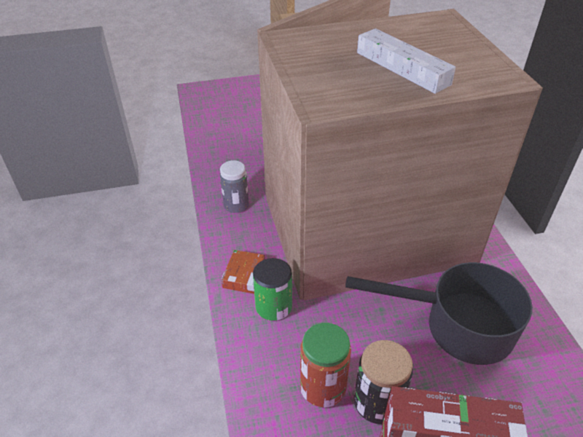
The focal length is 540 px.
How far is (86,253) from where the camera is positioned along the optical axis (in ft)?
7.09

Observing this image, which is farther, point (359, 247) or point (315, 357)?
point (359, 247)

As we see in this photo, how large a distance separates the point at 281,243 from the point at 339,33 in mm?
461

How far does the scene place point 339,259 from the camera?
1.05m

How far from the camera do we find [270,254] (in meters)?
1.20

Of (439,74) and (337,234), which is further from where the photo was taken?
(337,234)

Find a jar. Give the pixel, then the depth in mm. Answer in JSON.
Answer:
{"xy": [380, 378], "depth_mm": 833}

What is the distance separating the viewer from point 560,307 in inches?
77.15

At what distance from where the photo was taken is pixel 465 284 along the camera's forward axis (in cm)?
109.3

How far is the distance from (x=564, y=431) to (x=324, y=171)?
0.59 meters

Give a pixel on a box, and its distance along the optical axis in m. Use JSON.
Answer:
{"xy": [406, 60], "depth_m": 0.886}

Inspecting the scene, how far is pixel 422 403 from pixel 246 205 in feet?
2.26

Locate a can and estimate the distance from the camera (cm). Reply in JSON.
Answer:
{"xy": [272, 288], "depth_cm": 99.7}

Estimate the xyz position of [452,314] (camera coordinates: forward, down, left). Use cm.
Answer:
(107.6, 18.9, -31.9)

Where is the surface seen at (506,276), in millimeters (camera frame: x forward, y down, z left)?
(1037, 110, -410)

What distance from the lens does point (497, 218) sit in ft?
7.51

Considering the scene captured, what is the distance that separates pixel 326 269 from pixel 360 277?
0.279ft

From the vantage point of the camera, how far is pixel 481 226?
1.09m

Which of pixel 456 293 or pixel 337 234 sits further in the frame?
pixel 456 293

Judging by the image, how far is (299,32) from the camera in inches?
40.46
